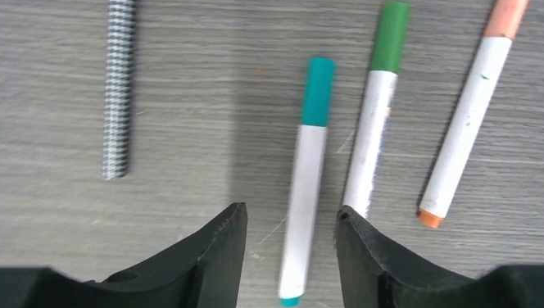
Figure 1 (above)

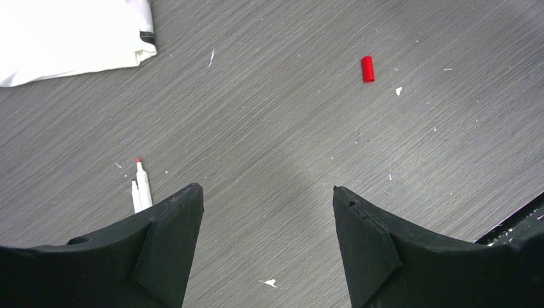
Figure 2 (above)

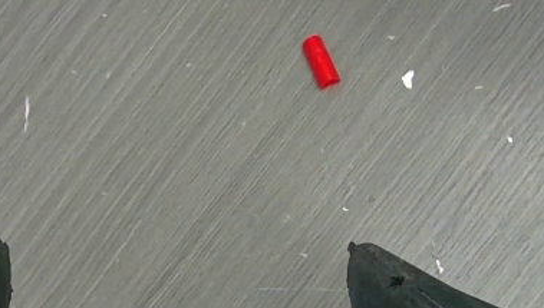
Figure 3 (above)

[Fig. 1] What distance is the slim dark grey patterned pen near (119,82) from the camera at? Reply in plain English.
Judging by eye, the slim dark grey patterned pen near (119,82) is 16.6 centimeters from the camera.
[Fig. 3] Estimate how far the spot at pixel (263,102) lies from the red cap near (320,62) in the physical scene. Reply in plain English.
The segment joining the red cap near (320,62) and the spot at pixel (263,102) has a length of 4.1 centimeters.
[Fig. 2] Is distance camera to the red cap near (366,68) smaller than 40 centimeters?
yes
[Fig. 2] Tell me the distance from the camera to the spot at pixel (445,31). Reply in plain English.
The camera sees the spot at pixel (445,31) at a depth of 33.9 centimeters.
